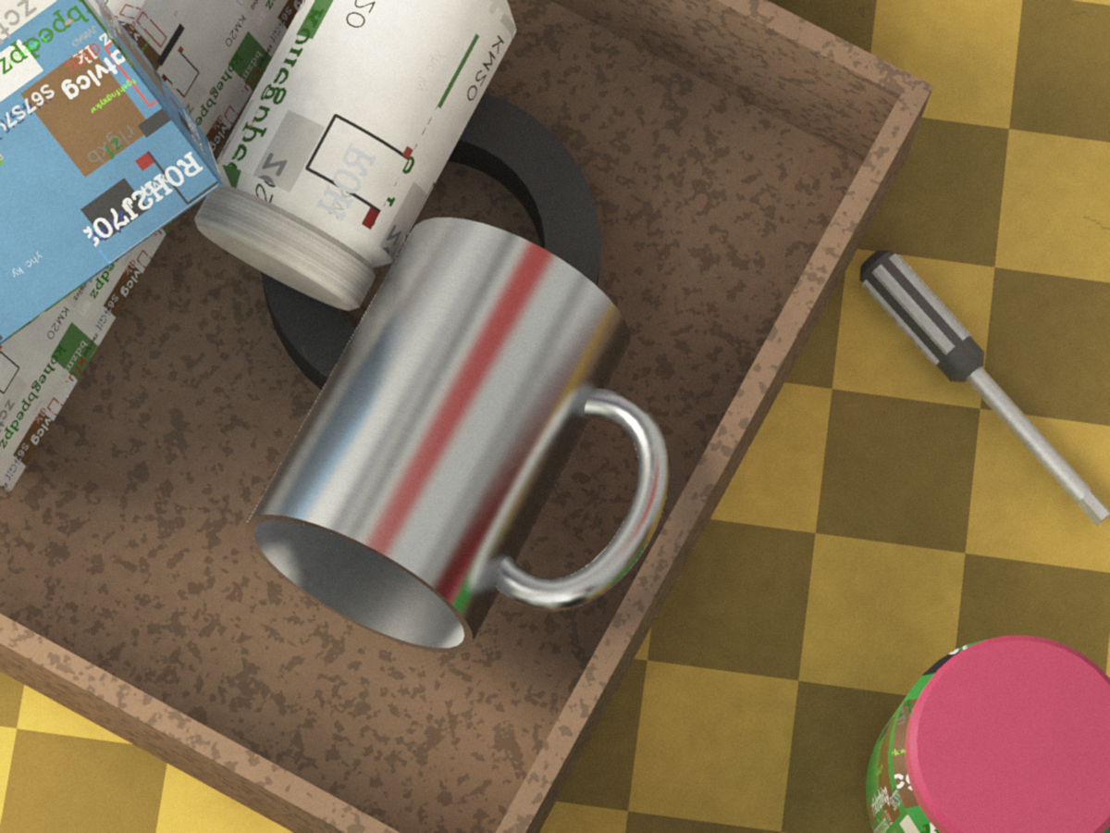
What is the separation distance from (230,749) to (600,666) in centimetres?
11.5

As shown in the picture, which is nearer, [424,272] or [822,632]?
[424,272]

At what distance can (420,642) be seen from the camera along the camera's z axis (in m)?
1.08

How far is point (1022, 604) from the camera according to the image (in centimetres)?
114.5

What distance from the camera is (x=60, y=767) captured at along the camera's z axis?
1.12m

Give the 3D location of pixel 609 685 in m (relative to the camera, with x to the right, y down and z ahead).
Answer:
(0.017, 0.084, 1.074)

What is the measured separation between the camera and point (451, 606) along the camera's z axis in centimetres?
103.5

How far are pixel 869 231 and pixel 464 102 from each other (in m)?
0.16

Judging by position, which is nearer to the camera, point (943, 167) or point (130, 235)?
point (130, 235)

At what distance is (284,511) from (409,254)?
3.78 inches

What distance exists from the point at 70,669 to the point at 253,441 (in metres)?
0.13

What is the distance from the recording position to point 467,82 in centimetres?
109.9

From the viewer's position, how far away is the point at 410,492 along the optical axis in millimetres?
1029

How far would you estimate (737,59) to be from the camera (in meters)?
1.15

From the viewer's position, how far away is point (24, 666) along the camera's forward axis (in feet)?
3.54

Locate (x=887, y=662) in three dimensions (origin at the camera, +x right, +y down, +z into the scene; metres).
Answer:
(0.110, 0.081, 1.138)

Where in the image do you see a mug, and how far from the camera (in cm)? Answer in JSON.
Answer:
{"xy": [456, 441], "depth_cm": 103.8}
